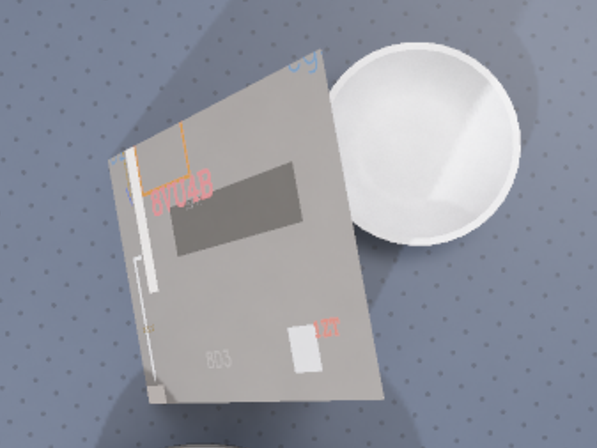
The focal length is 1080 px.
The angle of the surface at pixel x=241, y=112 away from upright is 30°.
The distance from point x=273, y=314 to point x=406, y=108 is 14.1cm.
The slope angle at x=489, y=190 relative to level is 48°.
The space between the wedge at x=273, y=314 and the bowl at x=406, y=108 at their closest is 0.5cm.
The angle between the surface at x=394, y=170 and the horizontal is 0°.
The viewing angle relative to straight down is 5°.
